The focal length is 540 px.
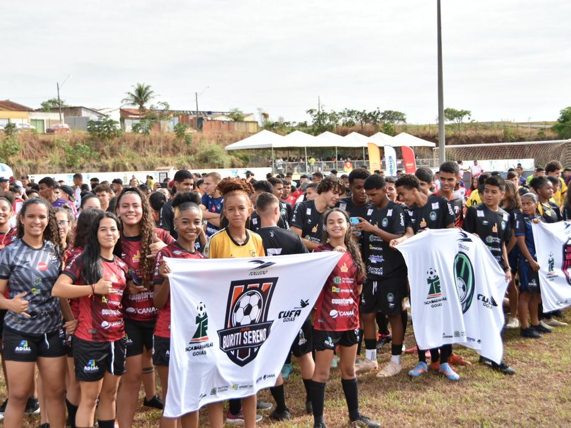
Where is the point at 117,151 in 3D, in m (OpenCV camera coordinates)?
(-14.56, -5.43, 46.62)

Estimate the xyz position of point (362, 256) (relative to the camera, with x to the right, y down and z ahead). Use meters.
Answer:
(0.84, 0.46, 5.88)

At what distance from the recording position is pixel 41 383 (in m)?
4.09

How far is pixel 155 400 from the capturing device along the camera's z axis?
5035 millimetres

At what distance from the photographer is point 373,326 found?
5.82 metres

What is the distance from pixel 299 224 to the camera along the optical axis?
6.21m

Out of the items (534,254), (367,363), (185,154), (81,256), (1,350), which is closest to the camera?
(81,256)

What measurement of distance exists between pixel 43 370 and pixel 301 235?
3.11 m

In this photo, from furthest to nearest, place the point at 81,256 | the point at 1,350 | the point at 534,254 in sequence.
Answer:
the point at 534,254
the point at 1,350
the point at 81,256

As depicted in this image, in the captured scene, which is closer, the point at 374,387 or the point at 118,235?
the point at 118,235

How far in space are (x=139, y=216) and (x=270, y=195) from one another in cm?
112

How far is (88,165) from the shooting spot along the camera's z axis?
41985 mm

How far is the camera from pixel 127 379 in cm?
408

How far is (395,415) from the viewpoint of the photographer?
4767 mm

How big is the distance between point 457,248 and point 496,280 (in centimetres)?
60

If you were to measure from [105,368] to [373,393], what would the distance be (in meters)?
2.67

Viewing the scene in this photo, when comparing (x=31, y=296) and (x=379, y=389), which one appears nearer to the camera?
(x=31, y=296)

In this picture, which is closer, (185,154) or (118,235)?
(118,235)

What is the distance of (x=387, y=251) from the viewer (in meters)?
5.72

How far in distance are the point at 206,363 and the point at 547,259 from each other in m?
5.24

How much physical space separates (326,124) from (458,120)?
18.9 meters

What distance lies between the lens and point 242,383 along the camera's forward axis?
406cm

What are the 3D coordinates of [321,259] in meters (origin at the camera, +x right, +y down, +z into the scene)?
(0.30, 0.38, 4.45)
